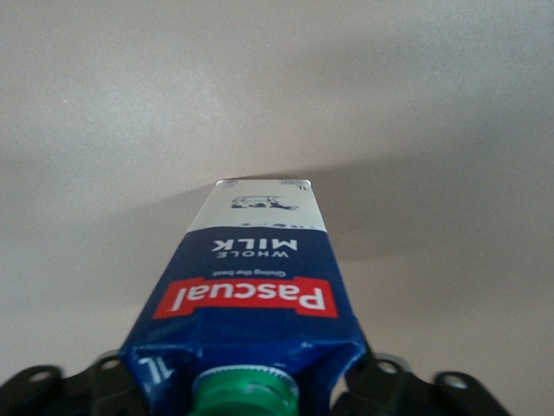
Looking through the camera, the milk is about 11.0 centimetres away.
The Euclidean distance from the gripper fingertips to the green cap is 7.5 centimetres.
